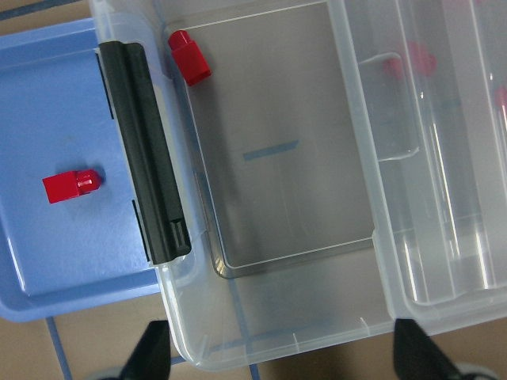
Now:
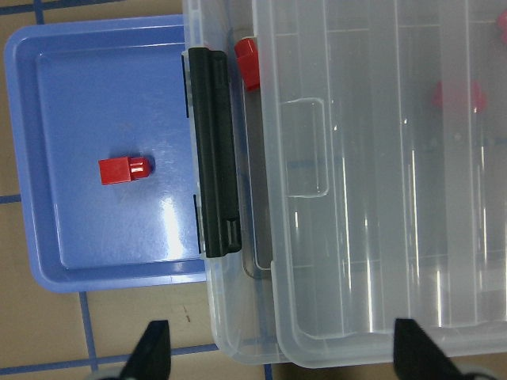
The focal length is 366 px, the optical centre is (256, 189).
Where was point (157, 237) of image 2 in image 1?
[119, 250]
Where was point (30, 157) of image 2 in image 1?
out of view
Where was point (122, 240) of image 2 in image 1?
[82, 258]
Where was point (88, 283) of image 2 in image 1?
[53, 307]
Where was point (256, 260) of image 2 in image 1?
[225, 259]
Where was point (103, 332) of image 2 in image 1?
[77, 356]
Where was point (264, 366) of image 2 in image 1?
[250, 367]
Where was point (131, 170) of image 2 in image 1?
[78, 184]
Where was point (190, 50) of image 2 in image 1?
[101, 45]
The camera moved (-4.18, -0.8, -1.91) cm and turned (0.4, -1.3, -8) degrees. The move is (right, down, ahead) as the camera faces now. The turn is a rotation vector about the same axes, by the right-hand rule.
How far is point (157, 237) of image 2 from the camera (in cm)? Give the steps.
Match in image 1: (119, 250)
Lens distortion: small
Without the rotation = (119, 250) rotated by (-0.4, 1.3, 8) degrees = (121, 233)
Disparity in x = 121 - 157 = -36 px
Pixels from centre = 121 - 256 = -135 px
Depth = (focal length * move right - pixels from centre * move ahead) / disparity = (366 * (-4.18) - (-135) * (-1.91)) / (-36) = (-1529.88 - 257.85) / (-36) = -1787.73 / (-36) = 49.7 cm
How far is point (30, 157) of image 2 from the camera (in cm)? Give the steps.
Match in image 1: out of view, so can't triangulate
Depth by eye ~ 46.1 cm
